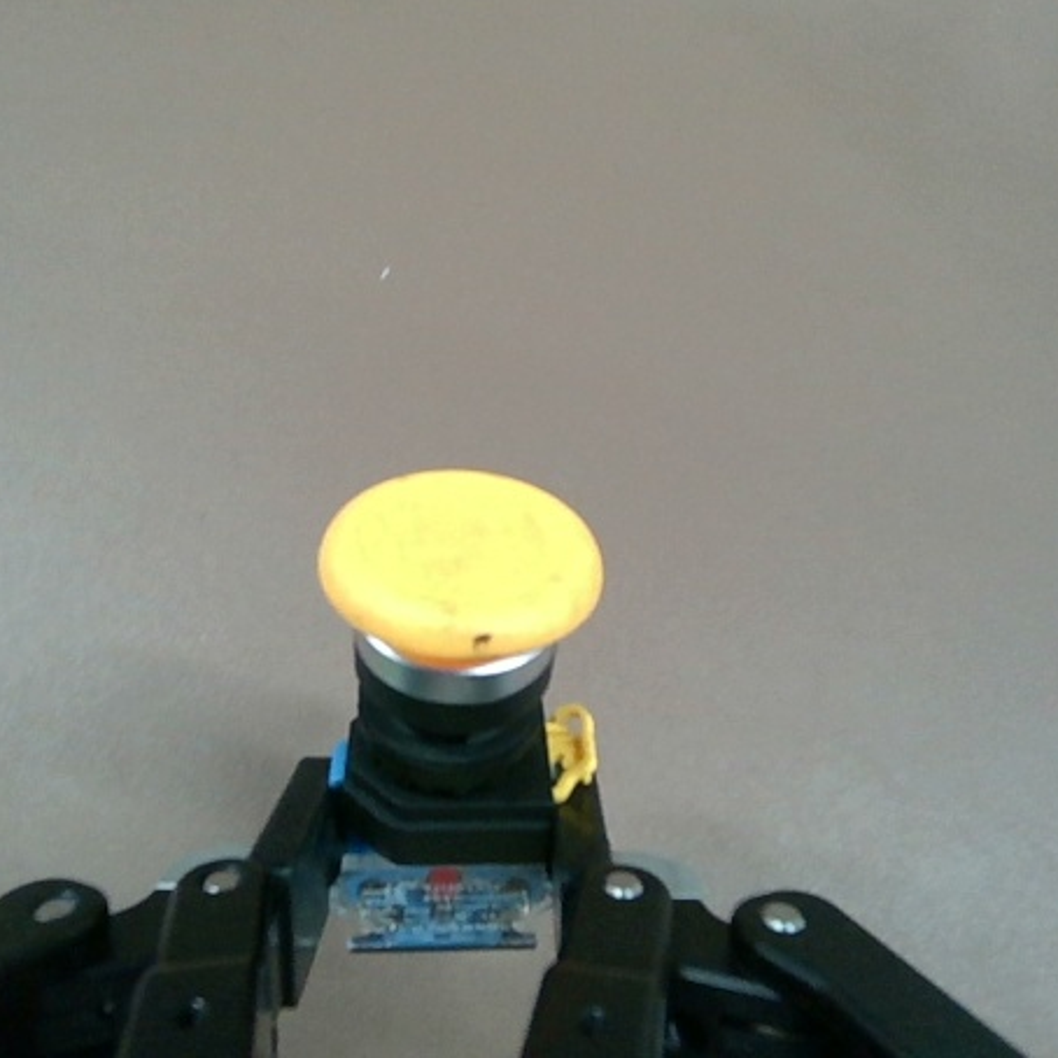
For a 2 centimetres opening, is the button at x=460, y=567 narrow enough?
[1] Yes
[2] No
2
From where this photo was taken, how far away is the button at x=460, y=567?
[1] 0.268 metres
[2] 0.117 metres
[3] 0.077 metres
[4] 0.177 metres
2
